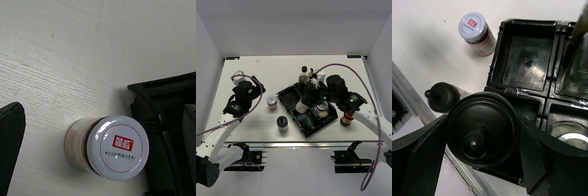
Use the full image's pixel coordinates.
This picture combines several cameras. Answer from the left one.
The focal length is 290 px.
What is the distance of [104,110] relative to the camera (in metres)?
0.370

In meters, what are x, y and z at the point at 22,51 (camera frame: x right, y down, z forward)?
(-0.090, -0.055, 0.339)

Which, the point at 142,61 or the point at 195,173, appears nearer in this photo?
the point at 195,173

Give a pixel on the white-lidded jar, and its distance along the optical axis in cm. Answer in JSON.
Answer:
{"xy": [117, 147], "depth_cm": 26.9}

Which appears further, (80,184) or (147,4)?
(147,4)

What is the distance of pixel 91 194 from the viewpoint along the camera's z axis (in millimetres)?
353

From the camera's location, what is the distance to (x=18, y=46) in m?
0.338

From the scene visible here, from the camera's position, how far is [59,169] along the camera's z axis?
0.342 meters

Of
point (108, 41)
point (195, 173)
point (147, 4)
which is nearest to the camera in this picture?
point (195, 173)

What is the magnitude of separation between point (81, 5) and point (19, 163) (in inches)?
8.31

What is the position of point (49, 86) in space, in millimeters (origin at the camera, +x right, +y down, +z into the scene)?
(-58, -15, 348)

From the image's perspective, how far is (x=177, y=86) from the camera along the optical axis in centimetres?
37.0

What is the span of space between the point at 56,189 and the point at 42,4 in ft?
0.733

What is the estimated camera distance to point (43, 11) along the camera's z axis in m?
0.353

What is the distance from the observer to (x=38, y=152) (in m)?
0.335

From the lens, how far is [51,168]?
13.35 inches

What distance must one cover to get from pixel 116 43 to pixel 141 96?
0.092 meters

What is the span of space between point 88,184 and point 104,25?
205mm
